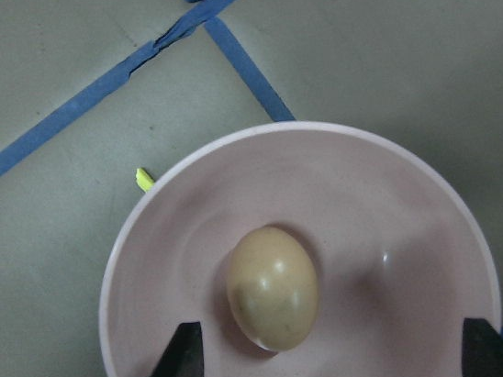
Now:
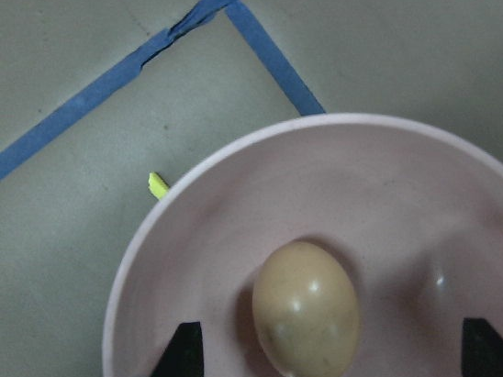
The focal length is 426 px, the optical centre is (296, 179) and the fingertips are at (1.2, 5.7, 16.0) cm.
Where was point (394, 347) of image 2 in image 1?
[350, 318]
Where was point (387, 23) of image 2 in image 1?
[346, 38]
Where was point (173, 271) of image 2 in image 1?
[158, 253]
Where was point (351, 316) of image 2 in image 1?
[311, 290]
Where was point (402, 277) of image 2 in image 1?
[357, 259]
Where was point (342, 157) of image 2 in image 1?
[304, 156]
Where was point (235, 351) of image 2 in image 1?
[212, 324]
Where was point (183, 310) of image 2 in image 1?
[167, 287]
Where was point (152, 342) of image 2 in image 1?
[141, 314]
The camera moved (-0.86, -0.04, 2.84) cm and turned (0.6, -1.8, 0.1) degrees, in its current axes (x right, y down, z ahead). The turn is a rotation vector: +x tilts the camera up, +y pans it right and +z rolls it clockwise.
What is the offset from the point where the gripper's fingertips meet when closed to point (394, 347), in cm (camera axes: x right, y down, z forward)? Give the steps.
Match in image 1: (350, 318)
Lens distortion: small
Without the rotation = (350, 318) rotated by (-0.6, 1.8, -0.1) degrees = (364, 323)
Shift in x = 364 − 394 = -30 px
Pixels from centre = 364 − 296 = 68 px
Depth = (focal length × move right − pixels from centre × move ahead) / shift = (426 × (-0.86) − 68 × 2.84) / (-30) = (-366.36 − 193.12) / (-30) = -559.48 / (-30) = 18.6 cm
Right of the camera = (x − centre x) × depth / focal length = (394 − 296) × 18.6 / 426 = 4.3 cm
Down from the camera = (y − centre y) × depth / focal length = (347 − 179) × 18.6 / 426 = 7.3 cm
Offset = (right, down, depth) − fingertips = (4.3, 7.3, 18.6) − (1.2, 5.7, 16.0) = (3.1, 1.6, 2.6) cm
Between the fingers? no
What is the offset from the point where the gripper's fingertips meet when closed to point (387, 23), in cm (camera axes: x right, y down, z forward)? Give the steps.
Match in image 1: (346, 38)
Lens distortion: small
Without the rotation = (346, 38) rotated by (-0.6, 1.8, -0.1) degrees = (359, 42)
Shift in x = 359 − 387 = -28 px
Pixels from centre = 359 − 296 = 63 px
Depth = (focal length × move right − pixels from centre × move ahead) / shift = (426 × (-0.86) − 63 × 2.84) / (-28) = (-366.36 − 178.92) / (-28) = -545.28 / (-28) = 19.5 cm
Right of the camera = (x − centre x) × depth / focal length = (387 − 296) × 19.5 / 426 = 4.2 cm
Down from the camera = (y − centre y) × depth / focal length = (23 − 179) × 19.5 / 426 = -7.1 cm
Offset = (right, down, depth) − fingertips = (4.2, -7.1, 19.5) − (1.2, 5.7, 16.0) = (3.0, -12.8, 3.5) cm
Between the fingers? no
